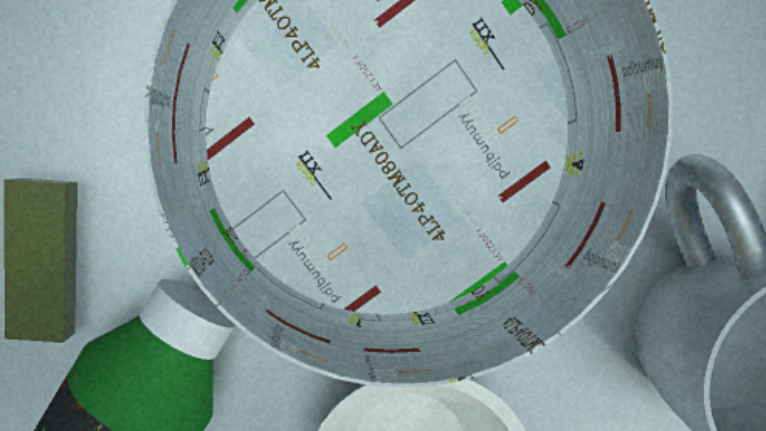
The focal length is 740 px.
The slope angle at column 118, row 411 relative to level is 6 deg.
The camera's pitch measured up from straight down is 7 deg.
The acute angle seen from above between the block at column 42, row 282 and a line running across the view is 85 deg.
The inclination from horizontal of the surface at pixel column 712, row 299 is 88 deg.
